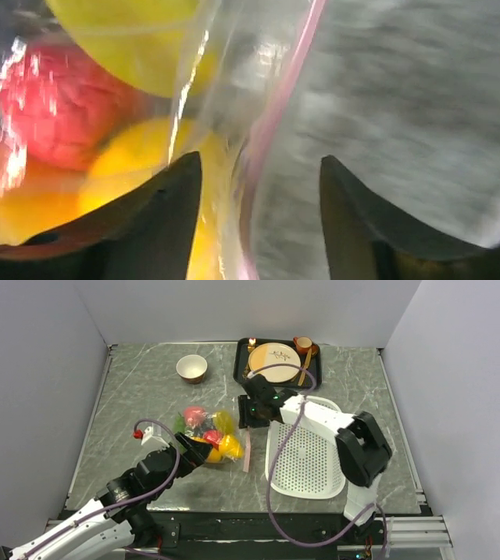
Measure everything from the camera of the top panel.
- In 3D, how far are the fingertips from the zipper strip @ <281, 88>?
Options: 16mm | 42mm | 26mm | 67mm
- 67mm
